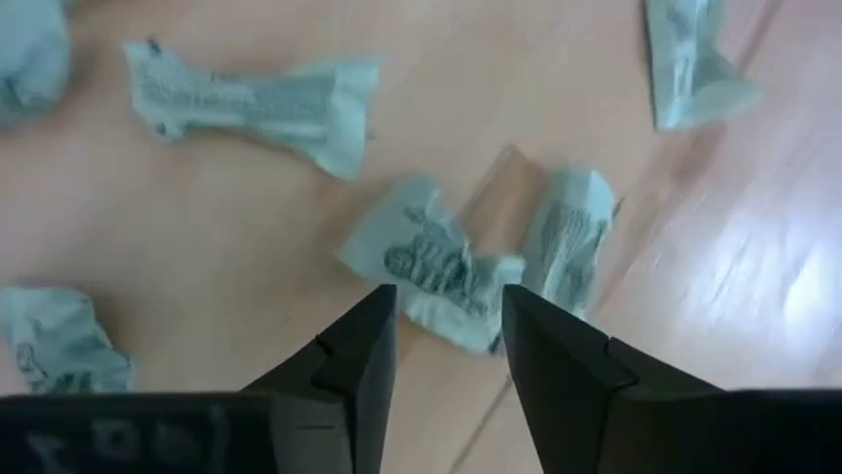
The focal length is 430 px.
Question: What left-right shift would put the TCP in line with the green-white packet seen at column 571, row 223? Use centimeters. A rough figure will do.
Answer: right by 4 cm

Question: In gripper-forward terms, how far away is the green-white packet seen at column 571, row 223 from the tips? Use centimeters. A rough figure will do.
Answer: 3 cm

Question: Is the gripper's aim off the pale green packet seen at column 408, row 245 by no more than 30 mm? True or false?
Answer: true

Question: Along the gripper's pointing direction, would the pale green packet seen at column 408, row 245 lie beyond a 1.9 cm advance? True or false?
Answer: false

